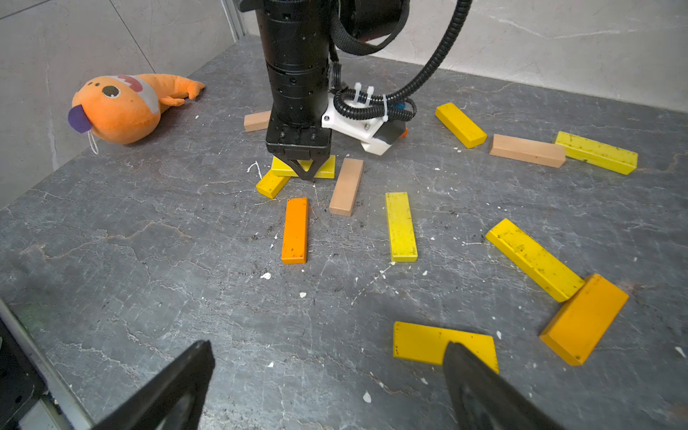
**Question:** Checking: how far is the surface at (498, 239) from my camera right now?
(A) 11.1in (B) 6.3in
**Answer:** (A)

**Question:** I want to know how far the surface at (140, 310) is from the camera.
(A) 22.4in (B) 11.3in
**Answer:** (B)

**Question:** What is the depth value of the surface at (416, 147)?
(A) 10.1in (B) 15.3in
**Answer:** (B)

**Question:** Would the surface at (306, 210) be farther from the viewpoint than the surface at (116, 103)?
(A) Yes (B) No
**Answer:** (B)

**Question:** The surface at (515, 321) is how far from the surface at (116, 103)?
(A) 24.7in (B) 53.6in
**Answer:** (A)

